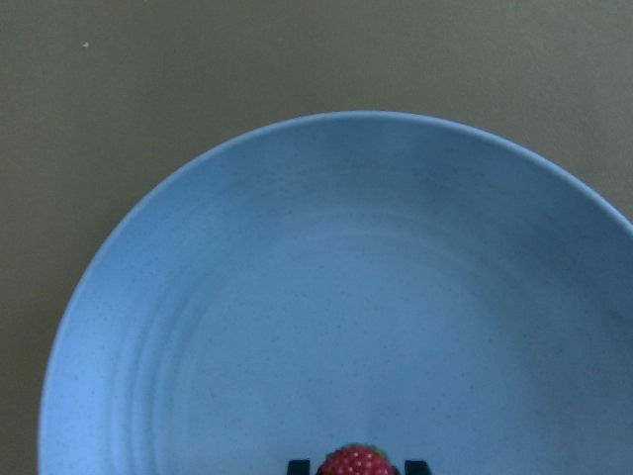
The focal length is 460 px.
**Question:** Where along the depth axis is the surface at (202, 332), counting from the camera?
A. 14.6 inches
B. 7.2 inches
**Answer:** B

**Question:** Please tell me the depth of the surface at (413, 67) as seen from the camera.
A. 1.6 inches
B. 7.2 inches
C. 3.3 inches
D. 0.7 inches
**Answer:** B

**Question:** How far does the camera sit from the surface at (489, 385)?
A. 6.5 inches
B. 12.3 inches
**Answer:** A

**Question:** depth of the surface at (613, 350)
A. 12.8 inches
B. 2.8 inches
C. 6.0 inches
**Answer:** C

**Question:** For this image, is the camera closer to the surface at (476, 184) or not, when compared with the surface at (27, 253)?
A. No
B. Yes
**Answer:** B

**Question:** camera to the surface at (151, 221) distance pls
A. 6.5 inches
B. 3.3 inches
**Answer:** A

